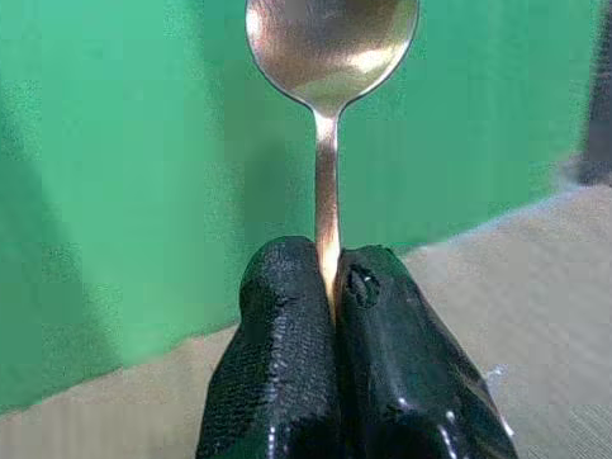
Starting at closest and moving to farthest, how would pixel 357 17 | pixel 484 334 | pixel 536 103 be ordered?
pixel 357 17 < pixel 484 334 < pixel 536 103

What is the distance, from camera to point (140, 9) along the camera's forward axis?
8.21 inches

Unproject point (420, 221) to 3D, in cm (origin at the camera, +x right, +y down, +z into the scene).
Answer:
(7.2, -0.5, 32.9)

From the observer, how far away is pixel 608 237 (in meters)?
0.340

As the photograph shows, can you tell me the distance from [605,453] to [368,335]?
20.9cm

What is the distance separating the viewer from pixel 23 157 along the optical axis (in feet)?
0.700

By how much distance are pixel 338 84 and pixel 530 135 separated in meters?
0.261

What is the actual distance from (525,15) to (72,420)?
0.332 metres

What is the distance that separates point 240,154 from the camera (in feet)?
0.835

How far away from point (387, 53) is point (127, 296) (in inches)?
7.65

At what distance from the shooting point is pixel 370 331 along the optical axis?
68 millimetres

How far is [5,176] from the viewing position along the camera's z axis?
0.214 m

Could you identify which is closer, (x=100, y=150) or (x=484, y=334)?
(x=100, y=150)

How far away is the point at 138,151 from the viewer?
23.3 cm

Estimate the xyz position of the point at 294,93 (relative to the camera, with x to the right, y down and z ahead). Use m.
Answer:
(-0.003, -0.032, 0.121)

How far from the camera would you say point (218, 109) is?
240mm

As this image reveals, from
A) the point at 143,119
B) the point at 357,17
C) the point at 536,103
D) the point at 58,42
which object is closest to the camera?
the point at 357,17

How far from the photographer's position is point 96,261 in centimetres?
24.7

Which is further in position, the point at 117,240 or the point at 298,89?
the point at 117,240

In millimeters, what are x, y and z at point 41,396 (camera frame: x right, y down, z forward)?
(-138, 87, 265)

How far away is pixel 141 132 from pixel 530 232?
260 mm

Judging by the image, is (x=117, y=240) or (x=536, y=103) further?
(x=536, y=103)

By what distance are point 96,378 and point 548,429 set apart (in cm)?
22.7
